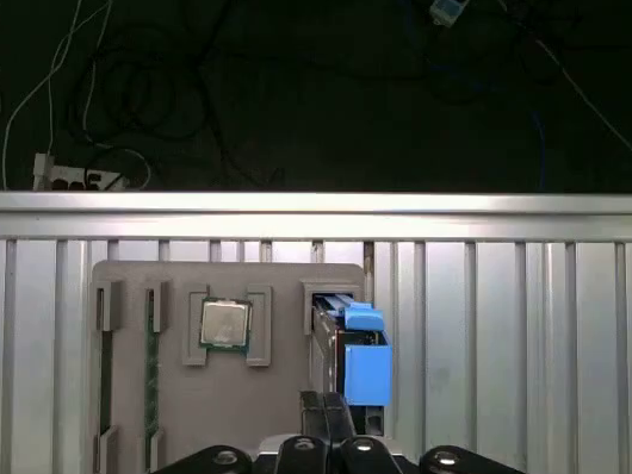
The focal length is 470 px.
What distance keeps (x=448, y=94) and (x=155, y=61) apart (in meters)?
0.759

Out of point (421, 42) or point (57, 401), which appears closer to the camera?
point (57, 401)

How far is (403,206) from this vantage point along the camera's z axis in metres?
0.371

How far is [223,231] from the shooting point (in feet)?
1.197

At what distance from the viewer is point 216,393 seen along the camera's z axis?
353mm

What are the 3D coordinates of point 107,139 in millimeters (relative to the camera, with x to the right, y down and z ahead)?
(-534, -249, 1182)

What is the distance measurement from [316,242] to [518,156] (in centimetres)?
101.7

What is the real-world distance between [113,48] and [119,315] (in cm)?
107.4

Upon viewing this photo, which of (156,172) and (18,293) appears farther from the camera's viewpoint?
(156,172)

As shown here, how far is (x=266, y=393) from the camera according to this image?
0.355m

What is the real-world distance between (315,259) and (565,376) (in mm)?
216

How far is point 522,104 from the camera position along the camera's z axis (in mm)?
1225

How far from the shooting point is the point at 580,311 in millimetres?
376

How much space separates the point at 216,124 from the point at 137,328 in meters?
0.919

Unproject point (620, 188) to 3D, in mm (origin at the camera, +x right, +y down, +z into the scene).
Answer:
(784, -124, 1234)

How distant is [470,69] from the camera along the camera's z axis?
1218mm

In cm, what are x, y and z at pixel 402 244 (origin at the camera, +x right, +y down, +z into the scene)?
(6.7, 0.6, 37.1)

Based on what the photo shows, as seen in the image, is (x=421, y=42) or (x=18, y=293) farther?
(x=421, y=42)

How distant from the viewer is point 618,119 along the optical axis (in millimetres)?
1236

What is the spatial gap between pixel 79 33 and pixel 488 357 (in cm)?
127.2

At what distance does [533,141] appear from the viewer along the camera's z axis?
4.020 ft
